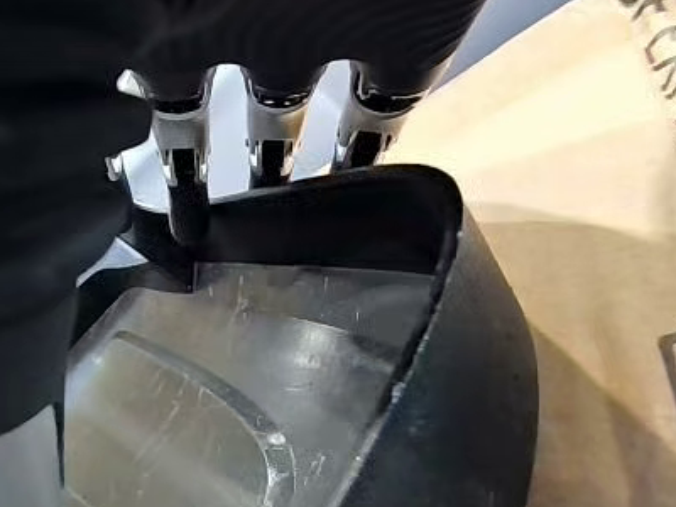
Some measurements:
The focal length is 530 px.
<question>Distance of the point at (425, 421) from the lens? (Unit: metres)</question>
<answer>About 0.070 meters</answer>
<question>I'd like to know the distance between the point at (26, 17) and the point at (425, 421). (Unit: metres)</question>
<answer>About 0.062 meters</answer>
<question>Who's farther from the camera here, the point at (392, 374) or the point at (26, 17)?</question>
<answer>The point at (392, 374)</answer>
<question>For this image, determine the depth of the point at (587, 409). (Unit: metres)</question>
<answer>About 0.107 meters</answer>
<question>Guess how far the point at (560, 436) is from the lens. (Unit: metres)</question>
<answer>About 0.107 meters</answer>
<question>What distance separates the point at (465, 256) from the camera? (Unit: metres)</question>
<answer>About 0.082 meters</answer>
